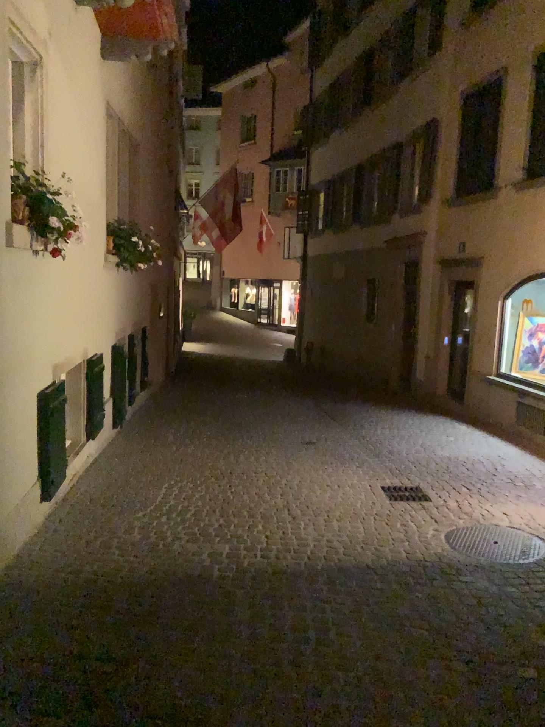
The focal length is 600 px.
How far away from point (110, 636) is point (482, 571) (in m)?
2.38

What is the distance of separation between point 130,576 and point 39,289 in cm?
196

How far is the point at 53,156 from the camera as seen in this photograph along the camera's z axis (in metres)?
4.30

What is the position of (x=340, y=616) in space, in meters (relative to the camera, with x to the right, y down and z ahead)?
(0.37, 1.40, 3.24)

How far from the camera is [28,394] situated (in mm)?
4016

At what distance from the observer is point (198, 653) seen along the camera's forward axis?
2.84 m

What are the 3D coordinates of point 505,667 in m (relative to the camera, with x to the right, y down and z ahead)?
(1.10, 1.46, 2.84)

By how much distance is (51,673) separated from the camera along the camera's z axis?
2.64 m

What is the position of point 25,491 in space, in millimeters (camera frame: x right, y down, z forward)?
(-1600, 883, 3932)

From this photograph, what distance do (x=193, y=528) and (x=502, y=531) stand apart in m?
2.36

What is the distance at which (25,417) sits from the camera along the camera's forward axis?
13.0 ft

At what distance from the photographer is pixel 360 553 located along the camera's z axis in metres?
4.12

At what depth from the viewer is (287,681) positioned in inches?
104

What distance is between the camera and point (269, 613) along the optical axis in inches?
128

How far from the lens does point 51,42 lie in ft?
14.3

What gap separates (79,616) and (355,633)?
4.64ft
